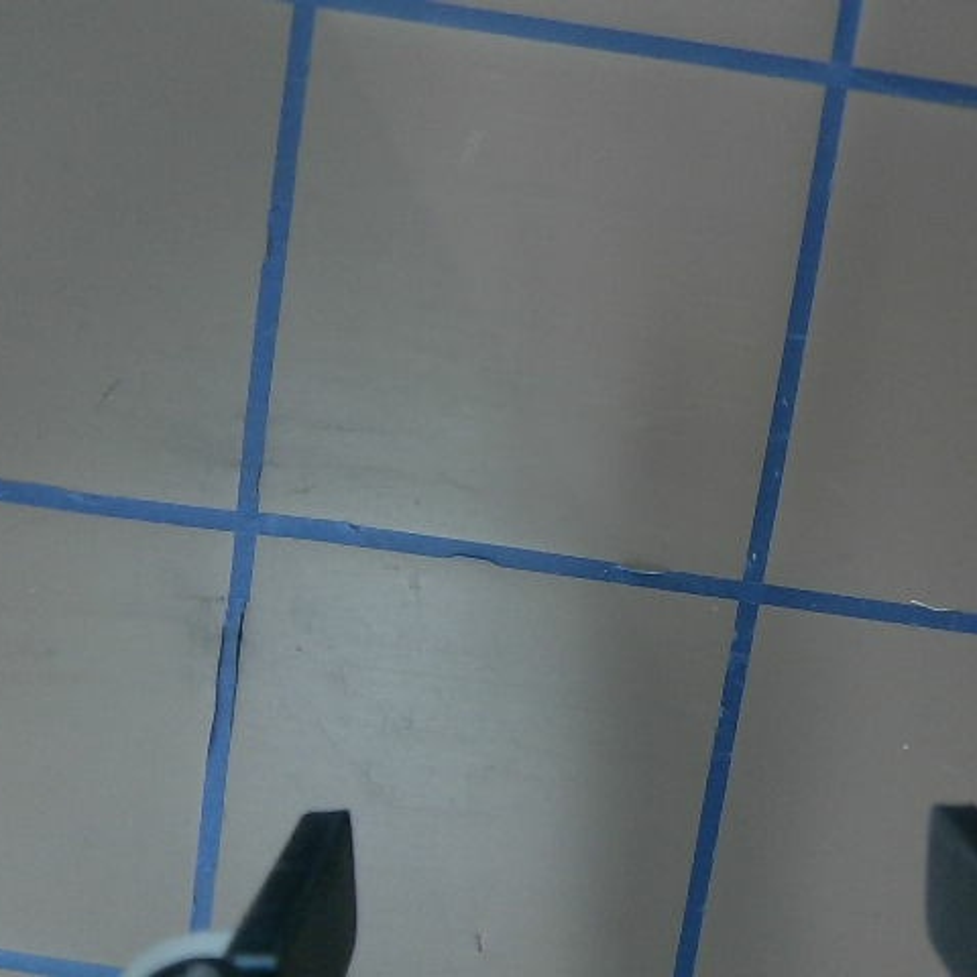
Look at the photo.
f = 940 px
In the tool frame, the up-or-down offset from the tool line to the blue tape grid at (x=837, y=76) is 21.5 centimeters up.
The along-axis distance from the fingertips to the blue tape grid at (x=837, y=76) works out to 28.5 centimeters.
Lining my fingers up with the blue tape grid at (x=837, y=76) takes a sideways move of 11.1 centimeters to the right.
